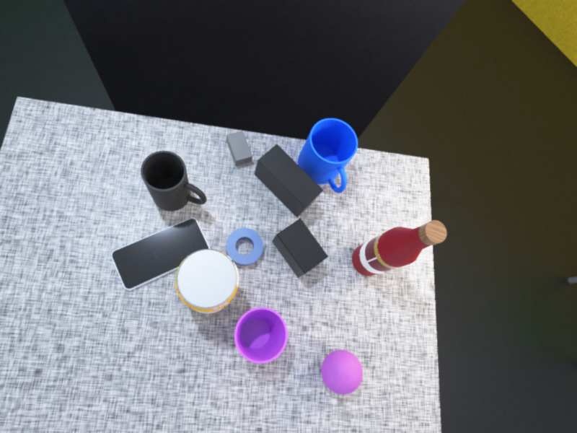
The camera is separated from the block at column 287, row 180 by sixty-four centimetres.
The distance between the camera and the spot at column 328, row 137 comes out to seventy-one centimetres.
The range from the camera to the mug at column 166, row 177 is sixty-six centimetres.
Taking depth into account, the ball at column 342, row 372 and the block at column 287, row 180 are thirty-two centimetres apart.
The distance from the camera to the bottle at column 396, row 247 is fifty-four centimetres.
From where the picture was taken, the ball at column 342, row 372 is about fifty-seven centimetres away.
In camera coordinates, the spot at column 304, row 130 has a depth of one hundred twenty-six centimetres.
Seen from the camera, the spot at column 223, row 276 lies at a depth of fifty centimetres.
